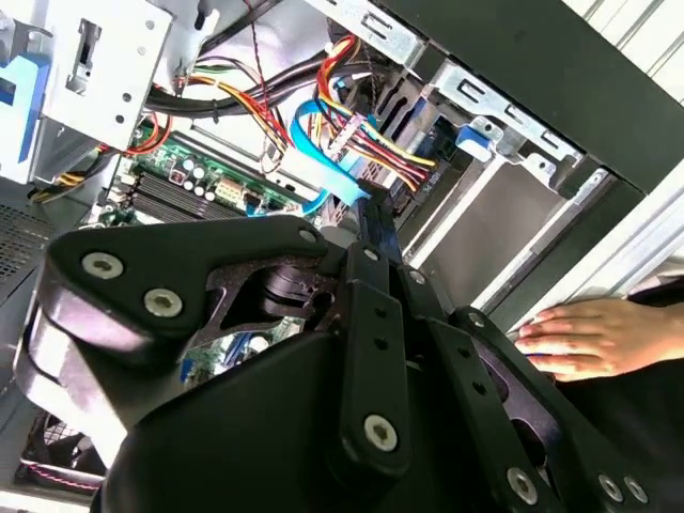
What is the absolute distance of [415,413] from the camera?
0.082 m

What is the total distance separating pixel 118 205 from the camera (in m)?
0.354

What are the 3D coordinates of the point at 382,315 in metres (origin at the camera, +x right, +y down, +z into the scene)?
(0.009, 0.014, 0.095)

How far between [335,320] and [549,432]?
5.4 centimetres

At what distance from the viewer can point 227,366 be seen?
0.461 meters

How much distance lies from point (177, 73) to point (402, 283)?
8.64 inches

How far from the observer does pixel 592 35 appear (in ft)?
0.532

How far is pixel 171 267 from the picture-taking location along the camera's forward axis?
0.258 feet

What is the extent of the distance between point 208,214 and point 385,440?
325mm

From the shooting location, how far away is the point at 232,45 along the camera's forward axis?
0.307 meters

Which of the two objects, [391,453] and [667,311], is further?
[667,311]

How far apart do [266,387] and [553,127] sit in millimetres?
169

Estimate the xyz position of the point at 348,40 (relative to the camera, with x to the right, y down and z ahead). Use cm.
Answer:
(0.4, -11.3, 22.1)

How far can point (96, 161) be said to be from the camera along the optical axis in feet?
1.066

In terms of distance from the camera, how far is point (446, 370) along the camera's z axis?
0.290ft

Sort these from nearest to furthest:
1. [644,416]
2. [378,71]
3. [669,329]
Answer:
1. [378,71]
2. [669,329]
3. [644,416]

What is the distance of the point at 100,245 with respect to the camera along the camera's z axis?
2.94 inches

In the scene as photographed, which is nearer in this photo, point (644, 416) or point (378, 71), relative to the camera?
point (378, 71)

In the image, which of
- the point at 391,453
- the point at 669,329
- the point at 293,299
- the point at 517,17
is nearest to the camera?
the point at 391,453

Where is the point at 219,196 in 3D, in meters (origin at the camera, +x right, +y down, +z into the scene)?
(-0.100, -0.048, 0.350)

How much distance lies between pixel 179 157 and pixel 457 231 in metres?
0.229

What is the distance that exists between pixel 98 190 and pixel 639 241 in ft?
1.721
